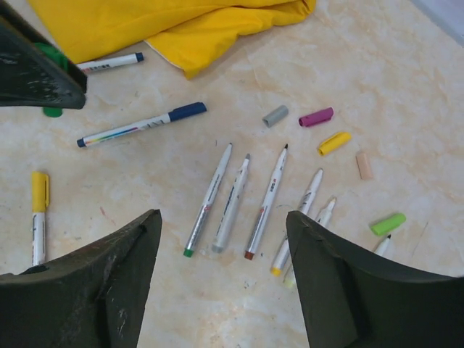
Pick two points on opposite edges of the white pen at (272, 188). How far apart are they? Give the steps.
Real size ≈ 13.3 cm
Endpoints: (248, 259), (287, 145)
Size in pixels = √((287 - 248)² + (259 - 145)²) = 120 px
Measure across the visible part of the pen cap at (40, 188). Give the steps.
Real size ≈ 4.0 cm
Endpoints: (40, 172), (40, 212)
Size in pixels = 212 - 172 = 40 px
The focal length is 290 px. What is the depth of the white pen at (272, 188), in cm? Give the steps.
Depth = focal length · real size / size in pixels = 290 · 13.3 / 120 = 32.1 cm
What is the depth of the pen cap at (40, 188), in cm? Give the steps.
Depth = focal length · real size / size in pixels = 290 · 4.0 / 40 = 29.0 cm
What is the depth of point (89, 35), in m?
0.31
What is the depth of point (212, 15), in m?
0.33
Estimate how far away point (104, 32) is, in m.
0.31
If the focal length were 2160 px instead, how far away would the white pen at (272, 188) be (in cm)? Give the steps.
Depth = focal length · real size / size in pixels = 2160 · 13.3 / 120 = 239.4 cm
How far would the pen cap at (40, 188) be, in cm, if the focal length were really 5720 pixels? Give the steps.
Depth = focal length · real size / size in pixels = 5720 · 4.0 / 40 = 572.0 cm
